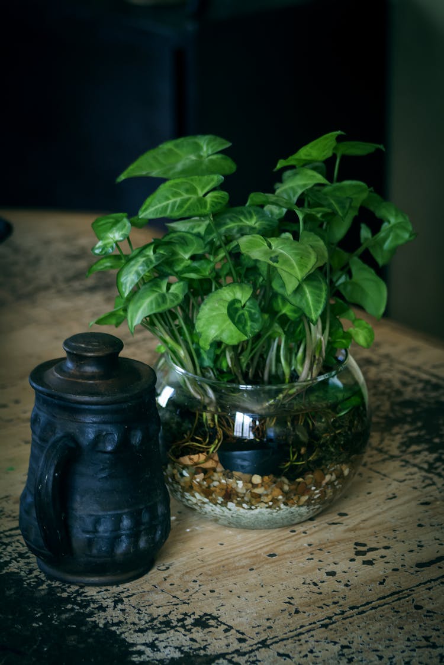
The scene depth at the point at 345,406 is 898 mm.
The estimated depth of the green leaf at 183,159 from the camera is 887 mm.
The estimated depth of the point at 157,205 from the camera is 836 mm.
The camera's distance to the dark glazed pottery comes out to 804 mm.
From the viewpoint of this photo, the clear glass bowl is 859 mm away.
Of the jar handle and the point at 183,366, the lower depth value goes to the jar handle.
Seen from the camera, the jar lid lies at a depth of 812 mm.
